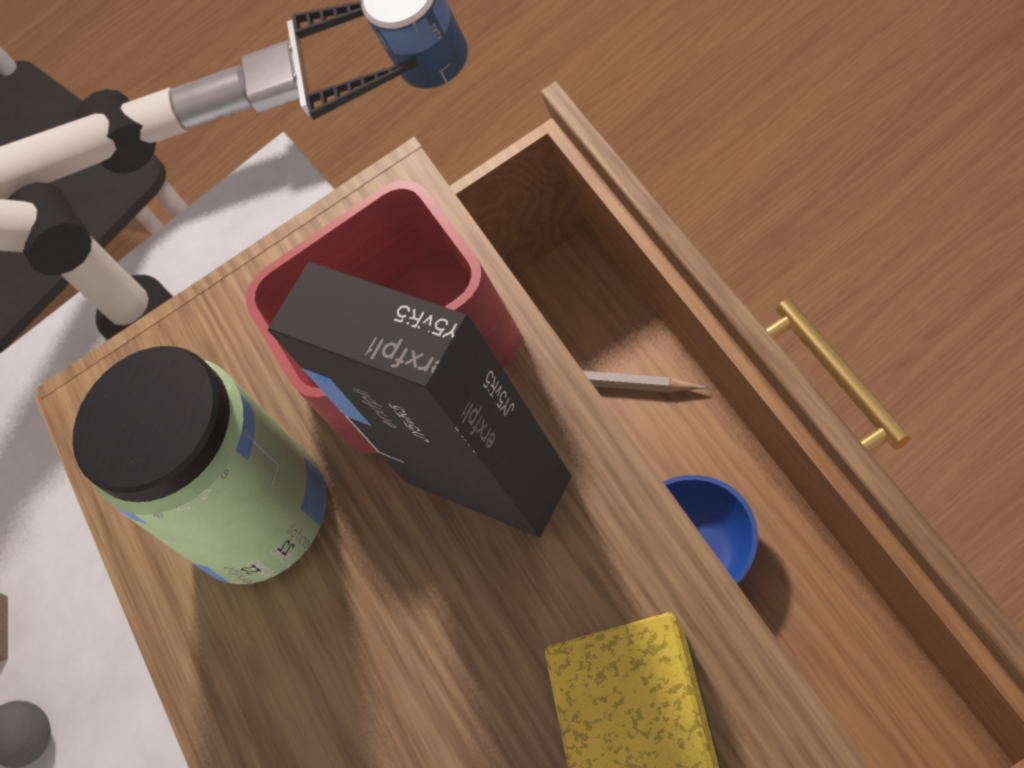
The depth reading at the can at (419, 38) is 4.3 feet.
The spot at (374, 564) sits 2.3 feet from the camera.
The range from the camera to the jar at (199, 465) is 2.1 feet.
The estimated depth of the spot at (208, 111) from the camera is 4.5 feet.
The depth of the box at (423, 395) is 1.9 feet.
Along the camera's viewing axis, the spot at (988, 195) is 6.9 feet out.
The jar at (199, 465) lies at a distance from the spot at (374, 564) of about 0.4 feet.
